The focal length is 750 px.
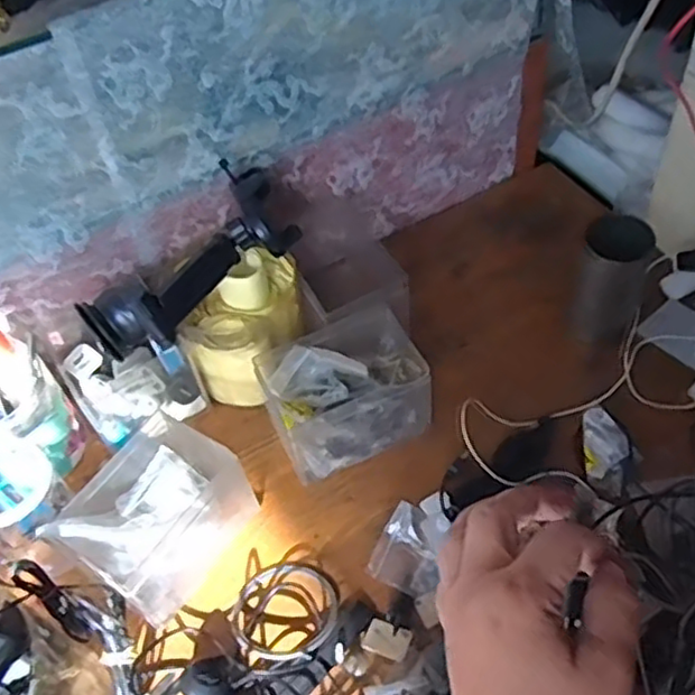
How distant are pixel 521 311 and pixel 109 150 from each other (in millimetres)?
415

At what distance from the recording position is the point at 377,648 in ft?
1.890

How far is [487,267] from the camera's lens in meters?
0.813

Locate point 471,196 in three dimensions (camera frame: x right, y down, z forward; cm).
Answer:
(15.0, -17.9, 90.4)

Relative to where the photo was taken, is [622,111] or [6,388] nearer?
[6,388]

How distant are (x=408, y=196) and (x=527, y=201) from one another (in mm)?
144

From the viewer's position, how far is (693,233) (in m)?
0.760

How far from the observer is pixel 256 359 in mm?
669

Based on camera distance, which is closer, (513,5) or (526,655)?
(526,655)

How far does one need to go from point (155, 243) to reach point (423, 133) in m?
0.301

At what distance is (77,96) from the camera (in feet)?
1.974

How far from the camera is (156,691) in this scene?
1.927 feet

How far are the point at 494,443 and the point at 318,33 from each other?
394mm

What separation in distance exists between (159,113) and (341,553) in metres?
0.405

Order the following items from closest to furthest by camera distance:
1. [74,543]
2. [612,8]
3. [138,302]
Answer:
[74,543] → [138,302] → [612,8]

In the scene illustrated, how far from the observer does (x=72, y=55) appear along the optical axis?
0.581 m

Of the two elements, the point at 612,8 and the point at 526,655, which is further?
the point at 612,8

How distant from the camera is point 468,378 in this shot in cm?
73.0

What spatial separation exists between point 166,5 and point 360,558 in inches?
18.59

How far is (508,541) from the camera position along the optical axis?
306 mm

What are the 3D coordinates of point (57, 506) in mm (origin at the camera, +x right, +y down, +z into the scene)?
(-233, 129, 604)

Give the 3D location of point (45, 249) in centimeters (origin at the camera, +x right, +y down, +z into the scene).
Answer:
(-26.0, -8.3, 66.1)

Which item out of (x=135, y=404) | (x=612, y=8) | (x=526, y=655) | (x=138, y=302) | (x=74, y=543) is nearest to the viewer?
(x=526, y=655)
